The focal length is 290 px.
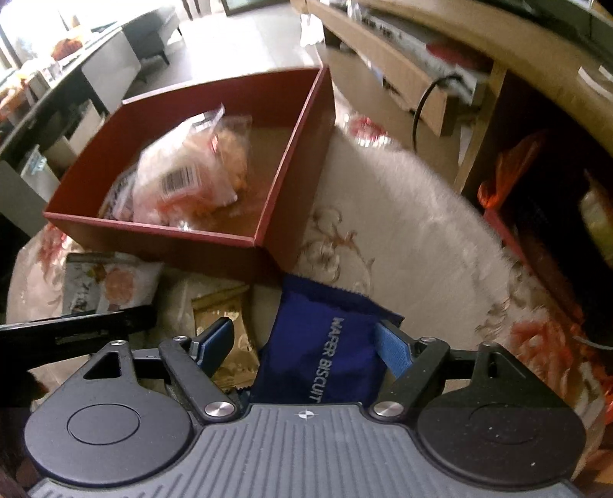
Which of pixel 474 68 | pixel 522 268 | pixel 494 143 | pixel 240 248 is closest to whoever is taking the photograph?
pixel 240 248

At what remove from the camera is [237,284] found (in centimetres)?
20.7

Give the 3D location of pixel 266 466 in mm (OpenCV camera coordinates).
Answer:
(-7, 36, 40)

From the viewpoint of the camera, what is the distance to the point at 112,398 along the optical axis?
0.168 feet

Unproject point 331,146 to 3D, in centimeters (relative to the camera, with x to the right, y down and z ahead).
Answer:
(2.3, -10.4, 25.1)

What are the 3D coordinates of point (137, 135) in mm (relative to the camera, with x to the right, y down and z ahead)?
(-228, -167, 311)

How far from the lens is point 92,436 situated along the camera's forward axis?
37 mm

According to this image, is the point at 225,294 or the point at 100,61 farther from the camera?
the point at 100,61

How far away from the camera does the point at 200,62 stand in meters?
1.156

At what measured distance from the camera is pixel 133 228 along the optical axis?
0.532 ft

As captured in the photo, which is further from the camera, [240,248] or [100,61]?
[100,61]

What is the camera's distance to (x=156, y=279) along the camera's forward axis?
203 millimetres

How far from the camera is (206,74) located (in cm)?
103.2

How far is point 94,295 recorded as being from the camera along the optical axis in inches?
8.44

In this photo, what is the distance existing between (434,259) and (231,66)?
125.9 centimetres

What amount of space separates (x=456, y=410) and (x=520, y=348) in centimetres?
15.4

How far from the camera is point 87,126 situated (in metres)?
0.693

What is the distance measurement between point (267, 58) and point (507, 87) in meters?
1.134

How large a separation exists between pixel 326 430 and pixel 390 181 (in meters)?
0.210

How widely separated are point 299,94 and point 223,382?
0.815 feet

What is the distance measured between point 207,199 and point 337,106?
19.2 centimetres

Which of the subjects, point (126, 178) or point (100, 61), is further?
point (100, 61)

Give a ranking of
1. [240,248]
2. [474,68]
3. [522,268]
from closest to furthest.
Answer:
[240,248]
[522,268]
[474,68]
